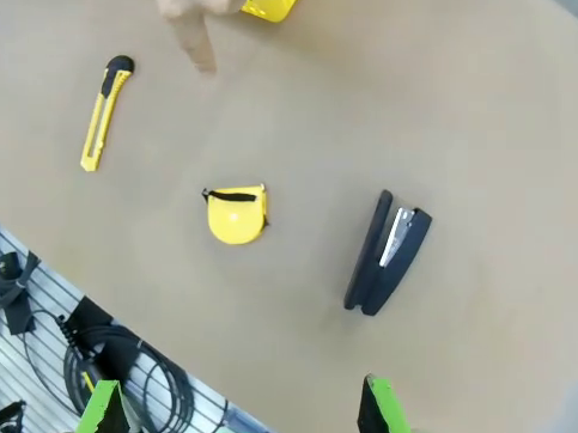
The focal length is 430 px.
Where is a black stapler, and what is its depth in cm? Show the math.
Pixel: (385, 257)
Edge pixels: (364, 313), (405, 208)
Apparent size = sqrt((405 - 364)**2 + (313 - 208)**2) = 113 px
Physical size ~ 10.8 cm
Depth = focal length * physical size / apparent size = 430 * 10.8 / 113 = 41.1 cm
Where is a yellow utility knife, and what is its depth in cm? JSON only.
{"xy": [120, 68], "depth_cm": 47.0}
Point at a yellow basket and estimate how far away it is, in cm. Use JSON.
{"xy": [274, 5], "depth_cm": 37.2}
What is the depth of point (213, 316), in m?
0.478
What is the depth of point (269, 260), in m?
0.454
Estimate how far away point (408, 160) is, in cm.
40.6
